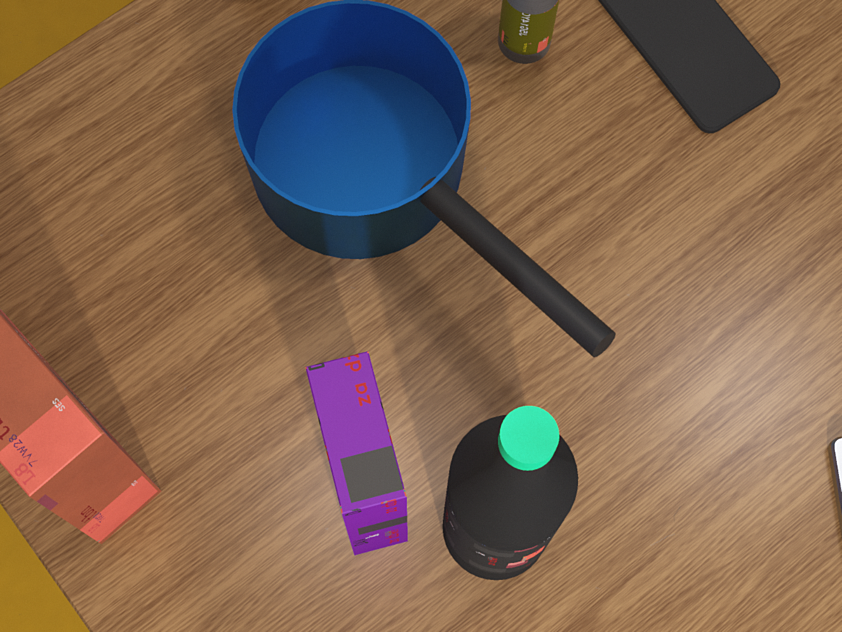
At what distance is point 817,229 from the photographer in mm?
1049

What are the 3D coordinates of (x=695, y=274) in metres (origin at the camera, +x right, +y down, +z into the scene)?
(0.208, -0.031, 1.037)

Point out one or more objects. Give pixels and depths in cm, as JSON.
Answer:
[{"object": "bottle", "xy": [508, 493], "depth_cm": 75.3}]

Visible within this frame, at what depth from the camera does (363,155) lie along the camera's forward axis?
106.1 centimetres

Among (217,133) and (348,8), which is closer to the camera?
(348,8)

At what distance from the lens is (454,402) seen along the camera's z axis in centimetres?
100.6

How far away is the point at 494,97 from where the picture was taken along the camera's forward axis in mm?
1081

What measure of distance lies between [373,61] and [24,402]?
1.370 feet

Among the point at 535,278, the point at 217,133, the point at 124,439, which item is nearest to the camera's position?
the point at 535,278

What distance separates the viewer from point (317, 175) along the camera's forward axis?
105.5 centimetres

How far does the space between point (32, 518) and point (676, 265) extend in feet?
1.674

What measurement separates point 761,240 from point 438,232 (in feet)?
0.811

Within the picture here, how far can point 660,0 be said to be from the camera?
1.099 meters

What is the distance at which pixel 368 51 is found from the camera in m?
1.062

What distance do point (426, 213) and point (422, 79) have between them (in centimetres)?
13.0

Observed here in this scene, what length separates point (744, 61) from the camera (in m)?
1.083

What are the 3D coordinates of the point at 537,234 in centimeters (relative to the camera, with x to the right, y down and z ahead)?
(8.9, -6.2, 104.6)

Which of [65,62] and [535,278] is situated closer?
[535,278]
